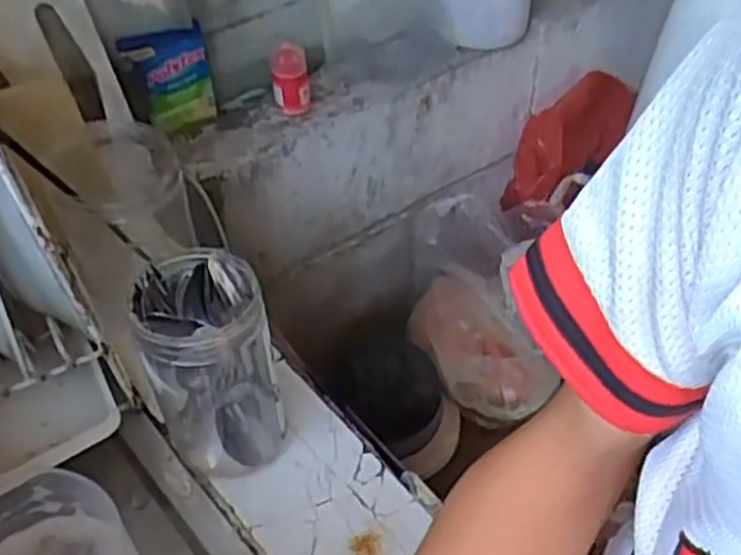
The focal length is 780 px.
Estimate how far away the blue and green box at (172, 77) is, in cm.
88.5
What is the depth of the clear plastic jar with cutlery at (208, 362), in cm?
58.5
